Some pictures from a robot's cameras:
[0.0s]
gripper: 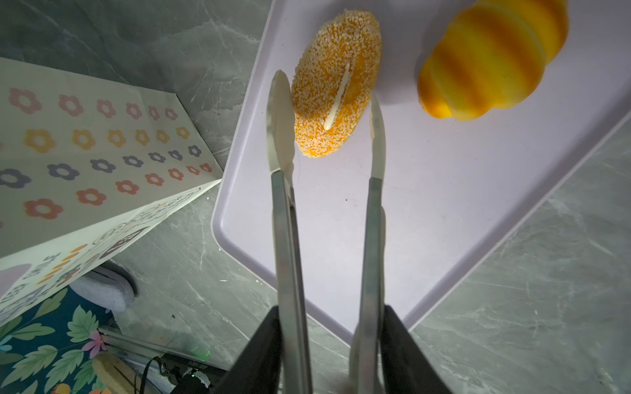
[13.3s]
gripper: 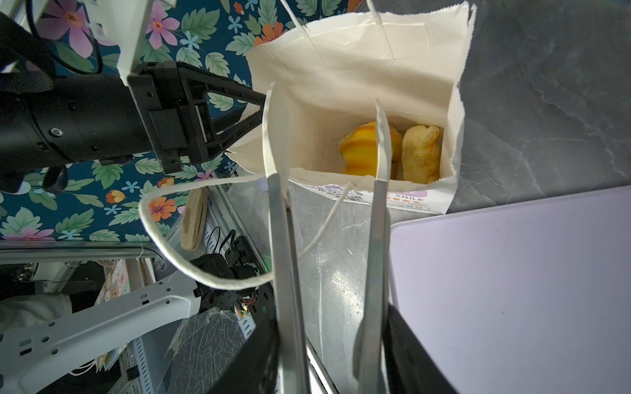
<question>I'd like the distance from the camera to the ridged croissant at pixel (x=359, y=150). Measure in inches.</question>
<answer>13.9</answer>
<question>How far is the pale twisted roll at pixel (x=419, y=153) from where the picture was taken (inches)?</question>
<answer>12.1</answer>
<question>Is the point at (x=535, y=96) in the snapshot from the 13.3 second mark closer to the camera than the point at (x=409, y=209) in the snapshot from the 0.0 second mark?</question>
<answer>No.</answer>
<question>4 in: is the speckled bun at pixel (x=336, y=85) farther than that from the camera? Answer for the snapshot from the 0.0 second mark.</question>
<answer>Yes.</answer>
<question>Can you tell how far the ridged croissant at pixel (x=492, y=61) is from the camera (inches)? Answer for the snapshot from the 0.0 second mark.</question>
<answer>5.2</answer>
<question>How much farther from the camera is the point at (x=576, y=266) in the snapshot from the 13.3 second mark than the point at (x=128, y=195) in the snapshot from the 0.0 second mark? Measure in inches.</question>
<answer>4.7</answer>
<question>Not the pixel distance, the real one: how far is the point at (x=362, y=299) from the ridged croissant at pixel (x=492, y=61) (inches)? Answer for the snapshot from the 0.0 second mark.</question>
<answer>5.8</answer>
